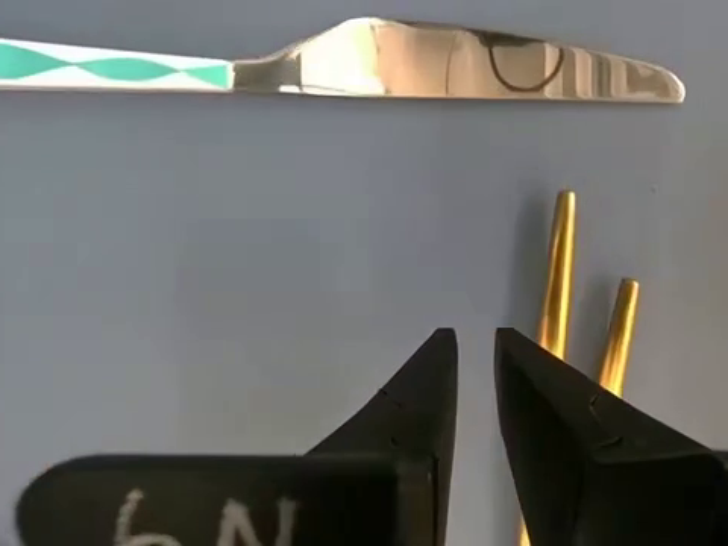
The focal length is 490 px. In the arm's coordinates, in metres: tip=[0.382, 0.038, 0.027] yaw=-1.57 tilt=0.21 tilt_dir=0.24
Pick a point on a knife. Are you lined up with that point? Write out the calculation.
Knife: at (457, 64)
Spot straight below the gripper: (482, 325)
Gap right in the picture: about -0.008 m
Gap up in the picture: about 0.066 m
Picture right, in the arm's axes = (cos(yaw), sin(yaw)) = (cos(-1.57), sin(-1.57)) = (0.001, -1.000)
Picture up, in the arm's axes = (-sin(yaw), cos(yaw)) = (1.000, 0.001)
Move = gap right * picture right + gap up * picture up = -0.008 * (0.001, -1.000) + 0.066 * (1.000, 0.001) = (0.066, 0.008) m
Goal = tip + move = (0.382, 0.038) + (0.066, 0.008) = (0.448, 0.046) m
Distance to move = sqrt(0.066^2 + 0.008^2) = 0.066 m
Lined up (within 0.02 m)? 0.066 >= 0.02, so no
